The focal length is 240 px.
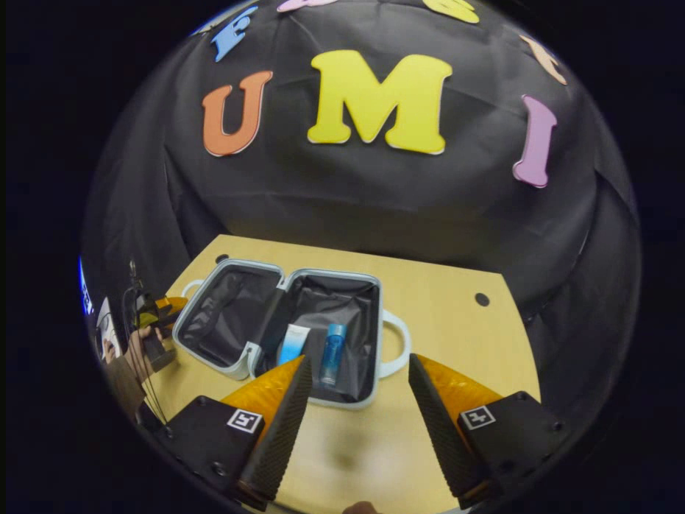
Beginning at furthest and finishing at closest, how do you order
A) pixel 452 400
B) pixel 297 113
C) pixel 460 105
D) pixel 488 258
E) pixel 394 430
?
pixel 488 258 > pixel 297 113 > pixel 460 105 > pixel 394 430 > pixel 452 400

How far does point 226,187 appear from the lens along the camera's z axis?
73.9 cm

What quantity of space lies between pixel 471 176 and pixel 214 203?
35.30 inches

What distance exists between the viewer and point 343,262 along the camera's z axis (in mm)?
732

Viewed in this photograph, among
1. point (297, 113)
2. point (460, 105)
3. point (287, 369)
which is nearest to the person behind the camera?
point (287, 369)

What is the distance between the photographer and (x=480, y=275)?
0.68 meters

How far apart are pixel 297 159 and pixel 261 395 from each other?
69.5 cm

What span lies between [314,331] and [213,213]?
684 mm

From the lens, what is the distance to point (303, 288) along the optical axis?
2.026 ft

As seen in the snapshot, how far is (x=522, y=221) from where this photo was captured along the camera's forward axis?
551 mm

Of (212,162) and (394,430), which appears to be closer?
(394,430)

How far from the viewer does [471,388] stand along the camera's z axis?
8.5 centimetres

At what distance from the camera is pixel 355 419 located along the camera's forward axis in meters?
0.33

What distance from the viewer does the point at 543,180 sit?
429 millimetres

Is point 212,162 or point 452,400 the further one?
point 212,162

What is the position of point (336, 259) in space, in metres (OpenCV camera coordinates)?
(-0.019, 0.009, 0.744)

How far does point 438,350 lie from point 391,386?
0.497ft

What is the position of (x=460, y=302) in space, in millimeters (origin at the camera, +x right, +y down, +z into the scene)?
(334, 145, 583)

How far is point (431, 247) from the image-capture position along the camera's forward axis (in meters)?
0.70

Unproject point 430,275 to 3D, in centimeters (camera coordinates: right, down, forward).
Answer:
(27.2, 6.3, 68.3)

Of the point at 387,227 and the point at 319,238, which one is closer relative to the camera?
the point at 387,227

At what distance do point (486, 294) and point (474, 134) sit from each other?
53.4cm

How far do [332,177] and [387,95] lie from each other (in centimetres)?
32.3
